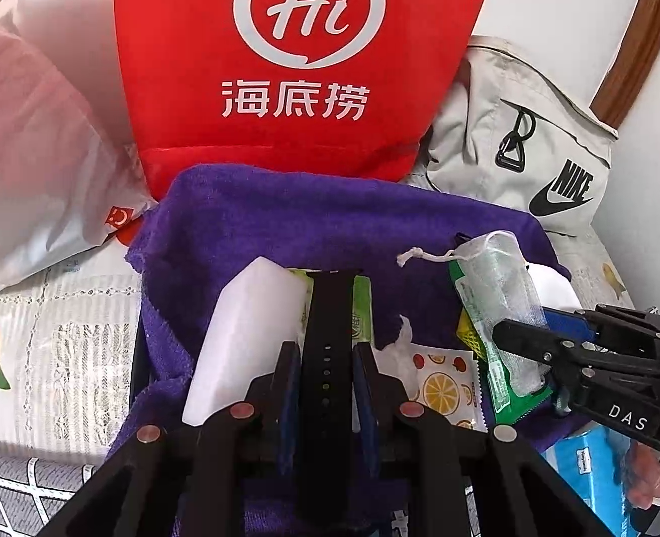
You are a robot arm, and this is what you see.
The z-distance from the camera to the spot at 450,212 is 25.1 centimetres.
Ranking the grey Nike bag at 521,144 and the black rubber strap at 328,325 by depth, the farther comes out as the grey Nike bag.
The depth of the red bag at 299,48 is 14.8 centimetres.
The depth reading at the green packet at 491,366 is 17.6 centimetres.
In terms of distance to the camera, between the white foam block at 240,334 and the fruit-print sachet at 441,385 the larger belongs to the fruit-print sachet.
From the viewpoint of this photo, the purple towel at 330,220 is 23.3 centimetres away.
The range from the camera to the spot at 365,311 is 17.3 centimetres.
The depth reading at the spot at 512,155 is 24.2 centimetres.
